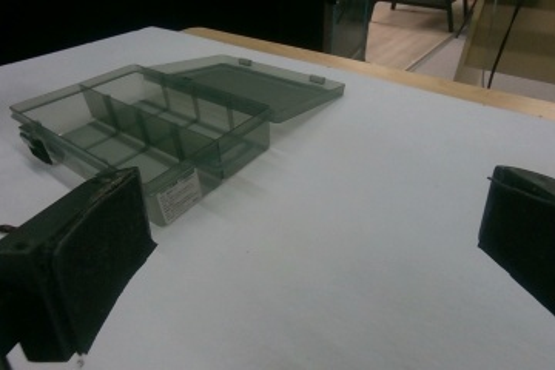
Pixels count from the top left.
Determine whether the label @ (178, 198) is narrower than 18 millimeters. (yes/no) no
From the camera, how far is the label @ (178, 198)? 234 millimeters
